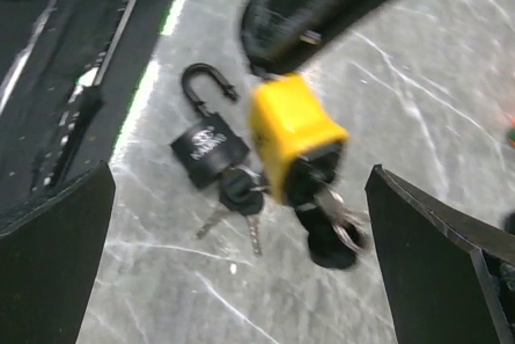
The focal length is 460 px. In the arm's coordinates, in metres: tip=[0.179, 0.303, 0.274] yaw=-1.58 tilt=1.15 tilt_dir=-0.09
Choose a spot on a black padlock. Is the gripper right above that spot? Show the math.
Black padlock: pixel (207, 149)
Spot straight below the gripper: (201, 224)
Error right in the picture: about 0.002 m
Error up in the picture: about 0.061 m
Picture right, in the arm's axes = (cos(yaw), sin(yaw)) = (cos(-1.58), sin(-1.58)) = (-0.009, -1.000)
Picture up, in the arm's axes = (-sin(yaw), cos(yaw)) = (1.000, -0.009)
Move = error right * picture right + error up * picture up = 0.002 * (-0.009, -1.000) + 0.061 * (1.000, -0.009) = (0.061, -0.003) m
Target = tip + move = (0.179, 0.303) + (0.061, -0.003) = (0.240, 0.300) m
Distance to move = sqrt(0.061^2 + (-0.003)^2) = 0.061 m
Lined up (within 0.02 m)? 0.061 >= 0.02, so no
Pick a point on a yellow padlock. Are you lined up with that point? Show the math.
Yellow padlock: pixel (300, 144)
Spot straight below the gripper: (201, 224)
Error right in the picture: about 0.023 m
Error up in the picture: about 0.014 m
Picture right, in the arm's axes = (cos(yaw), sin(yaw)) = (cos(-1.58), sin(-1.58)) = (-0.009, -1.000)
Picture up, in the arm's axes = (-sin(yaw), cos(yaw)) = (1.000, -0.009)
Move = error right * picture right + error up * picture up = 0.023 * (-0.009, -1.000) + 0.014 * (1.000, -0.009) = (0.014, -0.023) m
Target = tip + move = (0.179, 0.303) + (0.014, -0.023) = (0.193, 0.280) m
Distance to move = sqrt(0.014^2 + (-0.023)^2) = 0.027 m
Lined up (within 0.02 m)? 0.027 >= 0.02, so no
